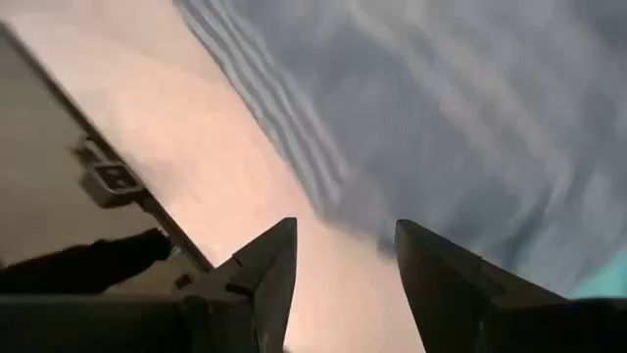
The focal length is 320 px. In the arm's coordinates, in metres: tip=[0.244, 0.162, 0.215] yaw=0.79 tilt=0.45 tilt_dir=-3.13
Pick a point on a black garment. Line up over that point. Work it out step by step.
Black garment: pixel (108, 259)
Spot straight below the gripper: (395, 187)
Offset right in the image ≈ -0.318 m
Offset up in the image ≈ -0.088 m
Image right, in the arm's axes = (cos(yaw), sin(yaw)) = (cos(0.79), sin(0.79)) = (0.704, 0.710)
Image up, in the arm's axes = (-sin(yaw), cos(yaw)) = (-0.710, 0.704)
Move = offset right × image right + offset up × image up = -0.318 × (0.704, 0.710) + (-0.088) × (-0.710, 0.704) = (-0.161, -0.288) m
Goal = tip + move = (0.244, 0.162) + (-0.161, -0.288) = (0.083, -0.126) m
Length of the move = √((-0.161)² + (-0.288)²) = 0.330 m
Already lined up (within 0.02 m)? 0.330 ≥ 0.02, so no
